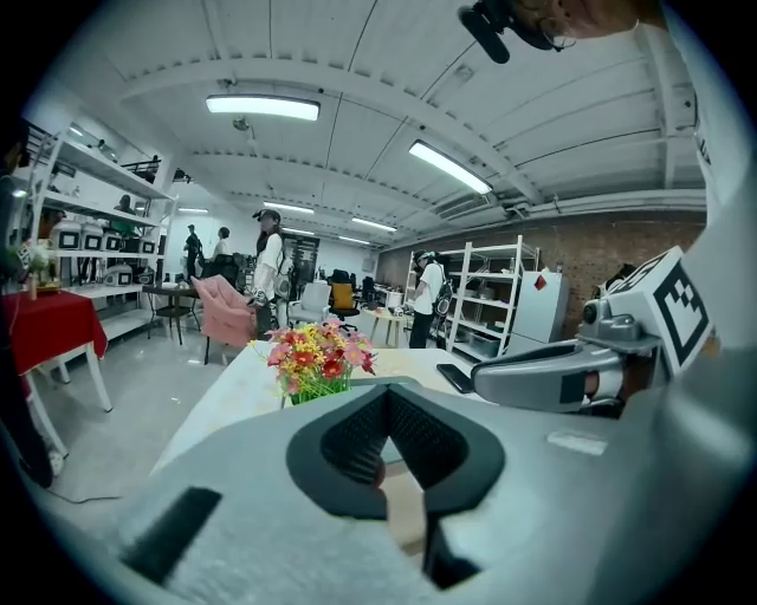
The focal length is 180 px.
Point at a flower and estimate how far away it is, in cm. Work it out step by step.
Location: (316, 356)
Endpoints: (276, 370), (368, 345)
Span in the image = sqrt((368 - 276)^2 + (370 - 345)^2) = 95 px
True span ≈ 12.5 cm
Depth = focal length * true span / span in the image = 180 * 12.5 / 95 = 23.7 cm
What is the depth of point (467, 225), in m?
3.485
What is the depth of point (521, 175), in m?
1.779
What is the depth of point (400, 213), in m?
4.263
